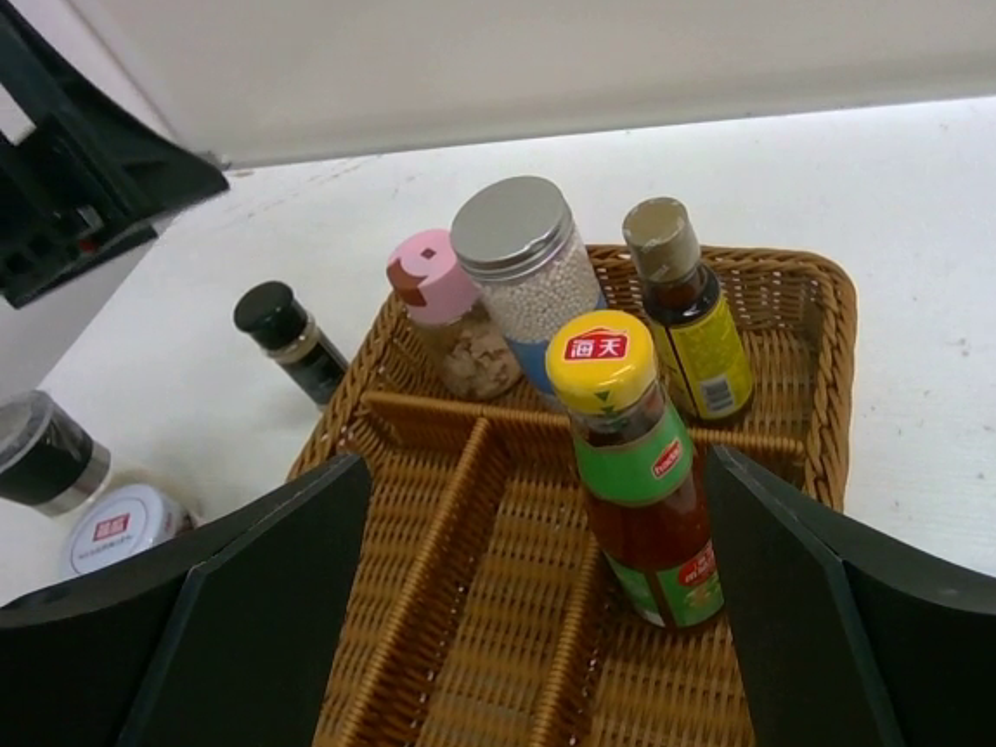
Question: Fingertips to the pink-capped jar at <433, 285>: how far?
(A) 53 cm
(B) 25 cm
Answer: B

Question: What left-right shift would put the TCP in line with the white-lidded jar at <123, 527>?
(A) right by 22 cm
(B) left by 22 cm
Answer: B

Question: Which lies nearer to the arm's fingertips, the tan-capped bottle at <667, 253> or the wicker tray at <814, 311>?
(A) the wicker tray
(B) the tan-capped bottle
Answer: B

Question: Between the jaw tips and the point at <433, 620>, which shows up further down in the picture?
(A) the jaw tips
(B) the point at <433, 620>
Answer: B

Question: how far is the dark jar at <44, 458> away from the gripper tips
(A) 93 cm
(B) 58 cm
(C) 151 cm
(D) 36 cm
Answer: D

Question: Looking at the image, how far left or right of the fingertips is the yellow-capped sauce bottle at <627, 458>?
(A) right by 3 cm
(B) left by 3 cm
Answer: A

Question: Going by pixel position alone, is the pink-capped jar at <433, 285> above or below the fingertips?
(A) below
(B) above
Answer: B

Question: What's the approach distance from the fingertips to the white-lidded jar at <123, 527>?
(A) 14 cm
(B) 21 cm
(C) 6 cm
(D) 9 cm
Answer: D

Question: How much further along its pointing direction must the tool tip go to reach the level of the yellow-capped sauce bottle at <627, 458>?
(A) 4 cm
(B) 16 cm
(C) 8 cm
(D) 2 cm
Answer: A

